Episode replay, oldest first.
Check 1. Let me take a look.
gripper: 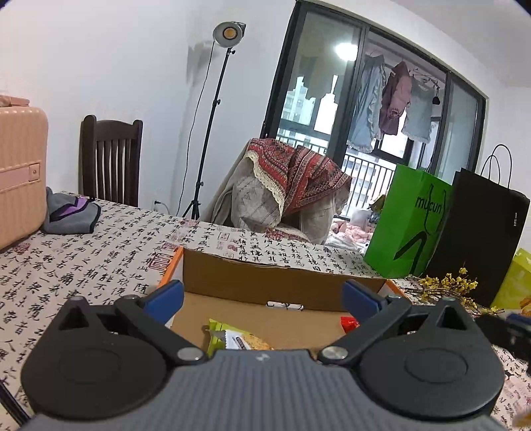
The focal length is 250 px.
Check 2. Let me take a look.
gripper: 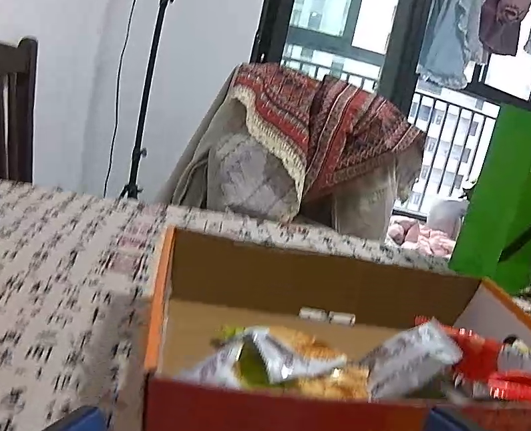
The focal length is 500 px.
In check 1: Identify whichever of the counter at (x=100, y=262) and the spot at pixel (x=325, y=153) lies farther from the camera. The spot at pixel (x=325, y=153) is further.
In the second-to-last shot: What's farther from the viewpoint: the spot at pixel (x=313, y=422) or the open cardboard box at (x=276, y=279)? Looks like the open cardboard box at (x=276, y=279).
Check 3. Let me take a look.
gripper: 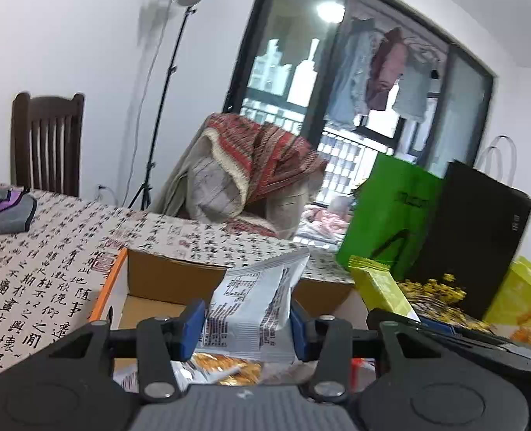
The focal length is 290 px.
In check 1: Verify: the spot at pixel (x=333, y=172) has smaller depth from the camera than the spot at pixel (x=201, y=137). Yes
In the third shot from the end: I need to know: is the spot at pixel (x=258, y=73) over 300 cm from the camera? No
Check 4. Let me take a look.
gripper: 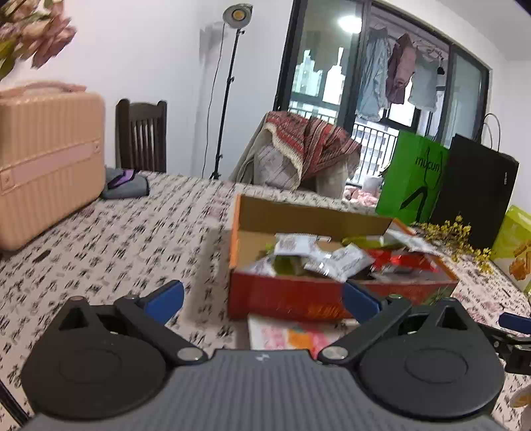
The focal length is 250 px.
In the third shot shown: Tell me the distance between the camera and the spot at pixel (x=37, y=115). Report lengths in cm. Roughly 61.8 cm.
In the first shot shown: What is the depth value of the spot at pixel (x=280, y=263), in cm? Its depth is about 51.0 cm.
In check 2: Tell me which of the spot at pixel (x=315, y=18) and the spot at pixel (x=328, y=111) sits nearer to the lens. That would be the spot at pixel (x=328, y=111).
